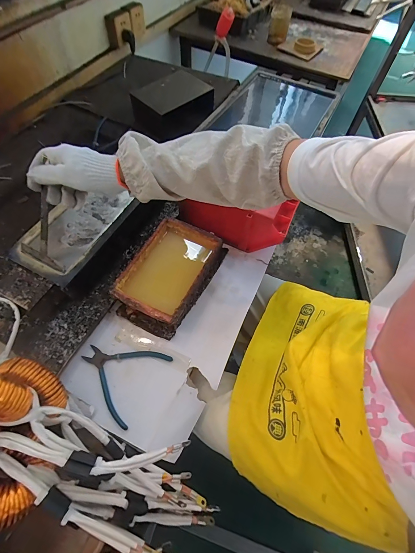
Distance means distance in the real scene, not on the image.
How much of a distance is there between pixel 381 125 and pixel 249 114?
100.8 cm

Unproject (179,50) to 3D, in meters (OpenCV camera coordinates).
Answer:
(-0.142, -1.163, 1.402)

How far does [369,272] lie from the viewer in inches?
53.83

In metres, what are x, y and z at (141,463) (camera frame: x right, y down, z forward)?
(-0.086, 0.243, 0.355)

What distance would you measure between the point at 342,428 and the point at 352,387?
0.061 m

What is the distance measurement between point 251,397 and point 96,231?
41.8 cm

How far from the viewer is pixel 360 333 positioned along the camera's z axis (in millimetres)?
481

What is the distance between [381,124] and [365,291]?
977mm

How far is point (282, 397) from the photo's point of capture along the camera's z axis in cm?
47.4

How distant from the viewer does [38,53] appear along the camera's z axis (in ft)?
2.732

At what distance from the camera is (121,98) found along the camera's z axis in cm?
98.3

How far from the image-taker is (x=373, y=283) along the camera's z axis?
4.397 ft

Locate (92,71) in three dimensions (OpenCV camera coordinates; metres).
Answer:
(-0.431, -0.765, 1.018)

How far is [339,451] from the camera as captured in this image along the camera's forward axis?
394 millimetres

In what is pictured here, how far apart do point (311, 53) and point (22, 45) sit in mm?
1178

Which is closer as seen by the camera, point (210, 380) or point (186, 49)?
point (210, 380)

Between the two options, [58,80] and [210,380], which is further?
[58,80]

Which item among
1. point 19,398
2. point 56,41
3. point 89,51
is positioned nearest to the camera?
point 19,398

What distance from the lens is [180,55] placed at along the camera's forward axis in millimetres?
1414

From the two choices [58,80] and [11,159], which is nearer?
[11,159]

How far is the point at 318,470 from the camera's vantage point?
395mm

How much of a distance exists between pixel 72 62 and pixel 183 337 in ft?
3.415

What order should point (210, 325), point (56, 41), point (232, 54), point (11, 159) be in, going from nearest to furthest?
point (210, 325), point (11, 159), point (56, 41), point (232, 54)
